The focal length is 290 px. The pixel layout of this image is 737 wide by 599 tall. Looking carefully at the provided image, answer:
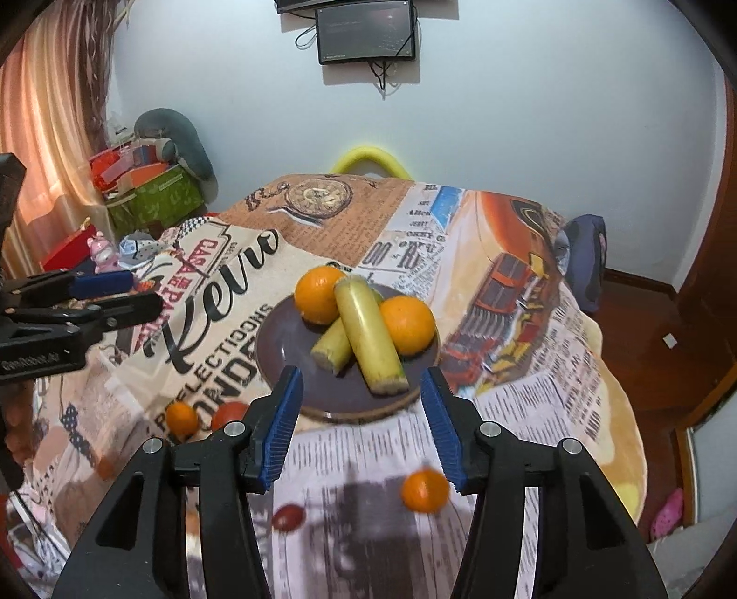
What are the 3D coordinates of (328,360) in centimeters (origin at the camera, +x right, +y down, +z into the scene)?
(-3.7, 5.6, 25.8)

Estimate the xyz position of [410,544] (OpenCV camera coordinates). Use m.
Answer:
(0.033, 0.184, 0.157)

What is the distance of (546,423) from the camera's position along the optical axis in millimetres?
218

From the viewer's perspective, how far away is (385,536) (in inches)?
6.43

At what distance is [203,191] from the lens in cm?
144.7

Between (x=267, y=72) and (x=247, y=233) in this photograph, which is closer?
(x=247, y=233)

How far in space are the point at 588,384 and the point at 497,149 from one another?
114.1 centimetres

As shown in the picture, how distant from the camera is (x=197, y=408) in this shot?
0.24 metres

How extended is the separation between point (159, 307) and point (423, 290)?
30.5cm

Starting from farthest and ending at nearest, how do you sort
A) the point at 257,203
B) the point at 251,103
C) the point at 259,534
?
1. the point at 251,103
2. the point at 257,203
3. the point at 259,534

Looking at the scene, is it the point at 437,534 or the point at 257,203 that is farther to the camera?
the point at 257,203

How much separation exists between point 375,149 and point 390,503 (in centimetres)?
127.0

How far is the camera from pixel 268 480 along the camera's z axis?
6.1 cm

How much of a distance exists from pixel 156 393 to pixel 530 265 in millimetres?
534

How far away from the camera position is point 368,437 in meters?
0.23

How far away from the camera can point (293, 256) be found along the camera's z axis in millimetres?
438

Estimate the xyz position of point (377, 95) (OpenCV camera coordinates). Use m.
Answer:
(0.046, -0.865, 1.000)

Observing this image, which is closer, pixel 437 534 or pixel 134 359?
pixel 437 534

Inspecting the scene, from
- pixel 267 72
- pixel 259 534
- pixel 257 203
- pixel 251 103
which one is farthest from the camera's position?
pixel 251 103

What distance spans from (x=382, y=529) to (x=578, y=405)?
0.737ft

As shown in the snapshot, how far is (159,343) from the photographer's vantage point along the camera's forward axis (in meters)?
0.29

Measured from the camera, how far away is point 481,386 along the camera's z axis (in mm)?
257

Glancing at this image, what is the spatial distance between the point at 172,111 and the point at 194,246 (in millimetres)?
1299
